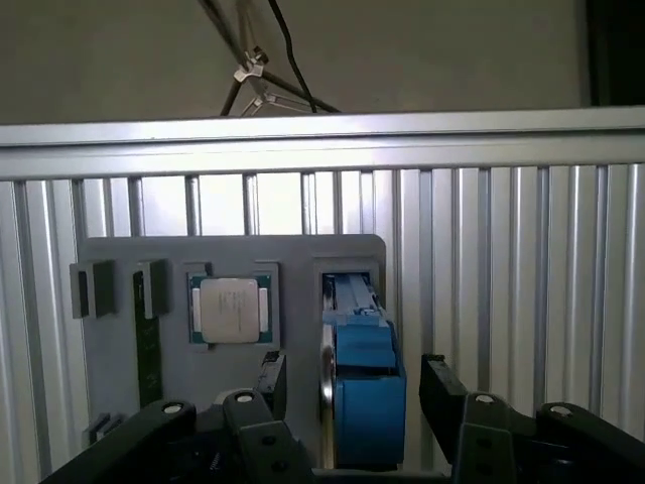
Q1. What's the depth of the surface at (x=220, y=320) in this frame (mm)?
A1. Roughly 253 mm.

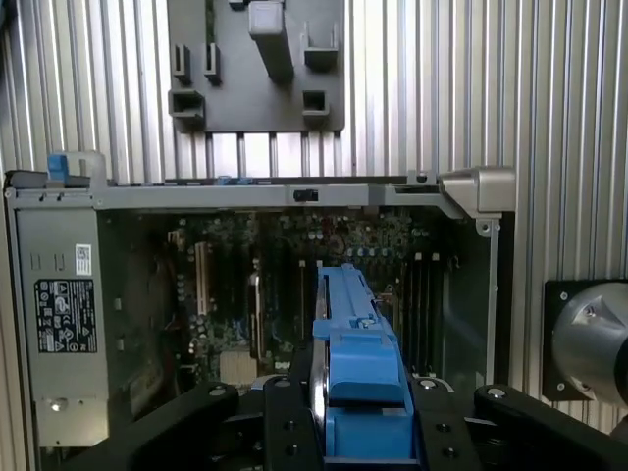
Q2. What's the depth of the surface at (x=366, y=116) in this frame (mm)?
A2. Roughly 467 mm.

